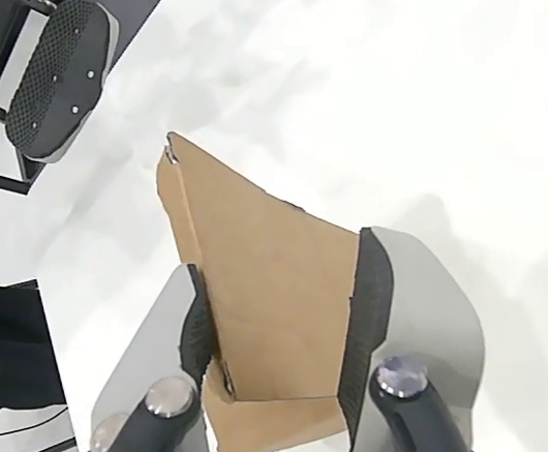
Input: distance from camera to the spot at pixel (480, 37)? I need it in cm. Answer in JSON.
Output: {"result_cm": 26.5}
Input: What's the range from the camera to the spot at pixel (37, 198)? I need it in cm. Answer in JSON.
Output: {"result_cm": 53.5}
Input: Estimate the camera's range to the spot at pixel (50, 300). I need it in cm. Answer in JSON.
Output: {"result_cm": 48.2}
Input: Taking depth into account, what's the distance between the spot at pixel (50, 300) and the spot at pixel (484, 212)? I need it in cm. Answer in JSON.
Output: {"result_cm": 40.5}
Input: Find the depth of the spot at pixel (519, 230). I need it in cm. Answer in JSON.
Output: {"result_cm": 23.4}
Input: How far away does the spot at pixel (484, 212) sit from the point where this was shot? I need it in cm. Answer in JSON.
Output: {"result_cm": 24.7}
Input: Depth estimate for the spot at pixel (118, 398), please. I need it in cm. Answer in JSON.
Output: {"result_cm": 8.6}
